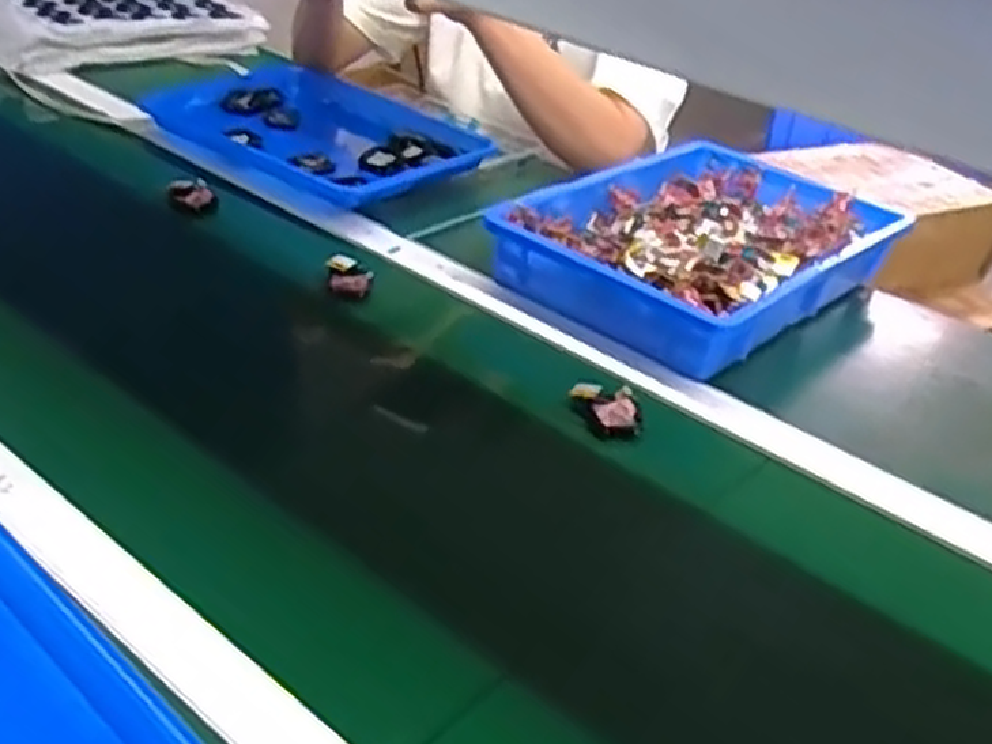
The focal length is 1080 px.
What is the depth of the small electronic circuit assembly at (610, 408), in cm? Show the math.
Opposite edges: (571, 408), (641, 408)
Real size ~ 5.2 cm
Apparent size = 641 - 571 = 70 px
Depth = focal length * real size / apparent size = 1080 * 5.2 / 70 = 80.2 cm
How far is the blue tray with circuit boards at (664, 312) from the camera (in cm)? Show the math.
Opposite edges: (485, 212), (911, 223)
Real size ~ 38.6 cm
Apparent size = sqrt((911 - 485)**2 + (223 - 212)**2) = 426 px
Depth = focal length * real size / apparent size = 1080 * 38.6 / 426 = 97.9 cm
